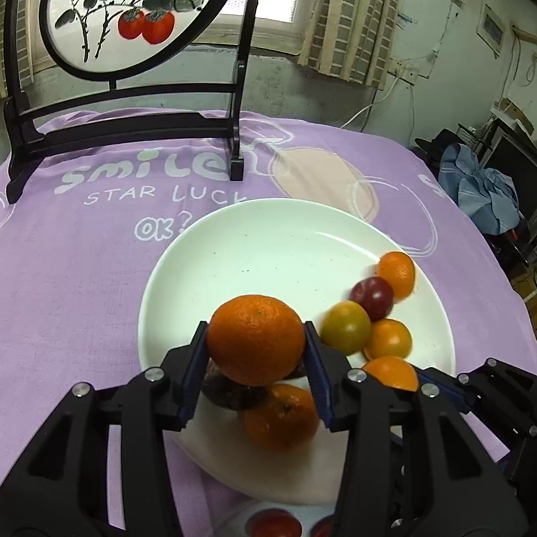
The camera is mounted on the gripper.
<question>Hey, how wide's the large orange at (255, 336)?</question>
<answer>0.041 m</answer>
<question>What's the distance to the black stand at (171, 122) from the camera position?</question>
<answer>0.300 m</answer>
